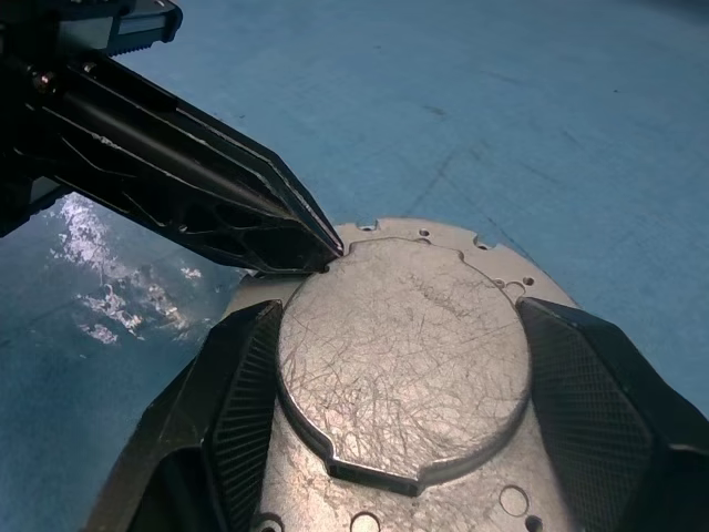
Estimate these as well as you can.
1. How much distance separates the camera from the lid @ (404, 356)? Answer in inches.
3.7 in
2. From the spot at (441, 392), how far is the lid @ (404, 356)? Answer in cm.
1.1 cm
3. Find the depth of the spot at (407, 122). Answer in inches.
9.3 in
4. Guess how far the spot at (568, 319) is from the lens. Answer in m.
0.084 m
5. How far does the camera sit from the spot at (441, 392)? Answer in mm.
88 mm
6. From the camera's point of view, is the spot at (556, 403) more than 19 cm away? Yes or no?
no
